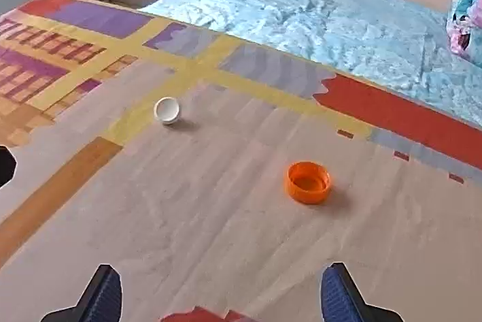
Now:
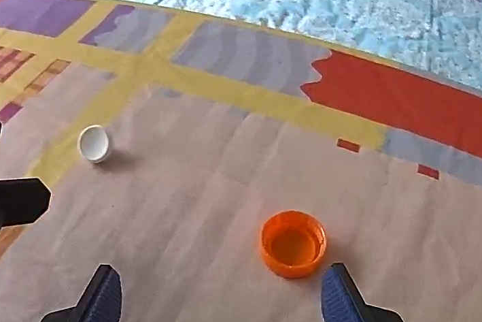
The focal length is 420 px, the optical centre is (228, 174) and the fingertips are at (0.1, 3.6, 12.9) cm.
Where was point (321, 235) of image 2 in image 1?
[326, 179]
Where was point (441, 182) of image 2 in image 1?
[411, 163]
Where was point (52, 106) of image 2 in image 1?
[127, 85]
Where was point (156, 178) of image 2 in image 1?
[210, 138]
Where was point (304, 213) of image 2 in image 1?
[316, 164]
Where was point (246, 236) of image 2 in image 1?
[275, 177]
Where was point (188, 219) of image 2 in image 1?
[235, 164]
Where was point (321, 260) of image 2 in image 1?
[326, 192]
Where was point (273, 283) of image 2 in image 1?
[294, 204]
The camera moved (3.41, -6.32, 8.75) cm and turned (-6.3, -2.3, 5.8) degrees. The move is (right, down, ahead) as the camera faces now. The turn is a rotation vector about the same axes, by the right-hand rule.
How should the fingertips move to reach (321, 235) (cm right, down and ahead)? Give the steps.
Match in image 1: (326, 179)
Lens distortion: small
Without the rotation = (326, 179) rotated by (6.3, 2.3, -5.8) degrees = (342, 122)
Disparity in y = 122 - 235 = -113 px
Pixels from centre = 122 - 174 = -52 px
Depth = (focal length * move down - pixels from centre * move ahead) / disparity = (420 * (-6.32) - (-52) * 8.75) / (-113) = (-2654.4 - (-455)) / (-113) = -2199.4 / (-113) = 19.5 cm
Right of the camera = (x - centre x) * depth / focal length = (321 - 228) * 19.5 / 420 = 4.3 cm
Down from the camera = (y - centre y) * depth / focal length = (235 - 174) * 19.5 / 420 = 2.8 cm
From the fingertips = (right, down, depth) - fingertips = (4.3, 2.8, 19.5) - (0.1, 3.6, 12.9) = (4.2, -0.8, 6.6) cm
If I closed now, would that point be between the fingertips? no
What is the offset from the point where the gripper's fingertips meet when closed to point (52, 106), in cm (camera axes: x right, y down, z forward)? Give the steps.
Match in image 1: (127, 85)
Lens distortion: too large to triangulate
Estimated depth ≈ 26.4 cm
Right of the camera ≈ -11.9 cm
Down from the camera ≈ -4.6 cm
From the fingertips = (right, down, depth) - fingertips = (-11.9, -4.6, 26.4) - (0.1, 3.6, 12.9) = (-12.0, -8.2, 13.5) cm
If I closed now, would that point be between the fingertips? no
